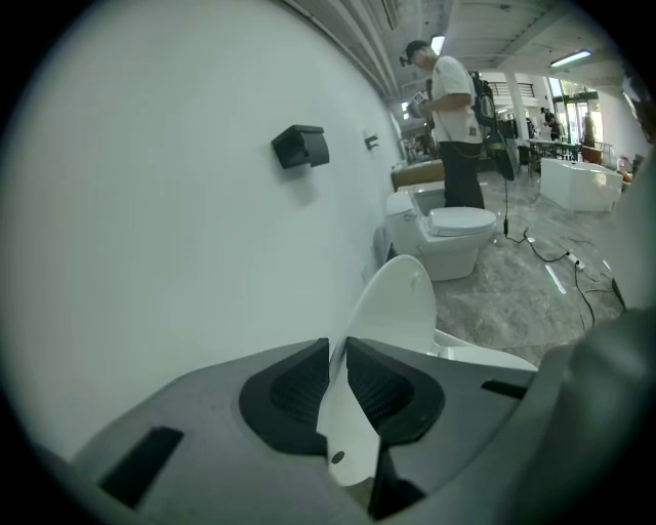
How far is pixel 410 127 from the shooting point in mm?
3773

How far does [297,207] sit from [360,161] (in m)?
0.826

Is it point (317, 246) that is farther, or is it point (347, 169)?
point (347, 169)

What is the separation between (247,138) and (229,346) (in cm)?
51.8

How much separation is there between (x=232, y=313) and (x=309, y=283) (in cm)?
26.2

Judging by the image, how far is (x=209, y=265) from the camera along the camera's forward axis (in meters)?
0.262

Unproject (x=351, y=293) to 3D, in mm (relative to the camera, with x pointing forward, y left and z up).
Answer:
(765, -87, -153)

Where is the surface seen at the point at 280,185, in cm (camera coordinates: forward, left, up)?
(42.2, 16.0, 23.5)

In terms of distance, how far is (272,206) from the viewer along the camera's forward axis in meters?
0.398

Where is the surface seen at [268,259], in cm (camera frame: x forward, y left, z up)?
(38.3, 17.0, 0.9)

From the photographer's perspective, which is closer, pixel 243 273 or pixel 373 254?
pixel 243 273

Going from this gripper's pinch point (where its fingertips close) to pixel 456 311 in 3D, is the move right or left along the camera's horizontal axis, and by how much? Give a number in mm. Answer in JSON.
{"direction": "right", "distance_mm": 770}

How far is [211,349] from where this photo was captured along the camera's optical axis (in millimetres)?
245

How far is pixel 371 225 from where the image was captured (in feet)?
3.558

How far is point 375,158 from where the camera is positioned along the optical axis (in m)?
1.361

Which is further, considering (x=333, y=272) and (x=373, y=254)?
(x=373, y=254)

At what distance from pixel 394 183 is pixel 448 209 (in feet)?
4.195

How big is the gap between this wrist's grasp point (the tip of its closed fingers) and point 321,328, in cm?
48.7

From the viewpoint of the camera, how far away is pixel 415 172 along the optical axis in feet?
5.867

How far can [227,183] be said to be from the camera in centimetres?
28.8

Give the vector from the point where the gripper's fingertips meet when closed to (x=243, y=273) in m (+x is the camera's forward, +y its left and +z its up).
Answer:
(0.215, 0.214, 0.031)

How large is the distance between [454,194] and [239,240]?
58.93 inches

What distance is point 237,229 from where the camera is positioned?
31.5 centimetres

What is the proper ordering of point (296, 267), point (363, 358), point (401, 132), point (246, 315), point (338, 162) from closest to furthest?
point (363, 358) → point (246, 315) → point (296, 267) → point (338, 162) → point (401, 132)

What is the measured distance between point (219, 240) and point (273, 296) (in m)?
0.192

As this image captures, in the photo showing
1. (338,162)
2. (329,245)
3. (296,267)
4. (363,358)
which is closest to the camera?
(363,358)

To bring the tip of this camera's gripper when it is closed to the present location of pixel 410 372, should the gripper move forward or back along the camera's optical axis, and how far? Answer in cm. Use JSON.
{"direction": "back", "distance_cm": 5.3}
